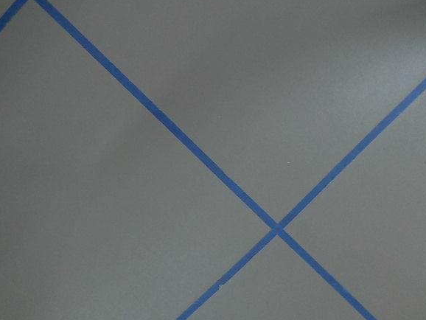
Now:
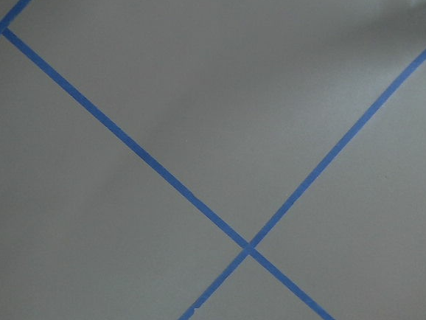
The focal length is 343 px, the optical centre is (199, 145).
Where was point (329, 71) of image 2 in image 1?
[375, 47]
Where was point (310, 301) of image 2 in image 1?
[336, 284]
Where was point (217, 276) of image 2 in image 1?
[244, 255]
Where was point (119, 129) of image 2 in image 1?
[150, 102]
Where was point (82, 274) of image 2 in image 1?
[110, 246]
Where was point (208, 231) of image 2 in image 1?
[237, 210]
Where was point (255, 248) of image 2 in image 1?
[284, 229]
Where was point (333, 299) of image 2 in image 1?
[359, 283]
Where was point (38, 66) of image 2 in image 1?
[69, 33]
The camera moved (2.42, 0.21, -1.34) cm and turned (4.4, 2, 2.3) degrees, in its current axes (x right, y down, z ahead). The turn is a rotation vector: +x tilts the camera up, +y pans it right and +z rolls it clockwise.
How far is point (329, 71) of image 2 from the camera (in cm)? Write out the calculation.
In image 1: (375, 47)
Lens distortion: small
Without the rotation = (375, 47) rotated by (-4.4, -2, -2.3) degrees = (354, 70)
Parallax in x = 354 - 329 = 25 px
Pixels from centre = 354 - 199 = 155 px
Depth = (focal length * move right - pixels from centre * move ahead) / parallax = (343 * 2.42 - 155 * (-1.34)) / 25 = (830.06 - (-207.7)) / 25 = 1037.76 / 25 = 41.5 cm
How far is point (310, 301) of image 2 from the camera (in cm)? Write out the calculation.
In image 1: (336, 284)
Lens distortion: small
Without the rotation = (336, 284) rotated by (-4.4, -2, -2.3) degrees = (333, 308)
Parallax in x = 333 - 310 = 23 px
Pixels from centre = 333 - 199 = 134 px
Depth = (focal length * move right - pixels from centre * move ahead) / parallax = (343 * 2.42 - 134 * (-1.34)) / 23 = (830.06 - (-179.56)) / 23 = 1009.62 / 23 = 43.9 cm
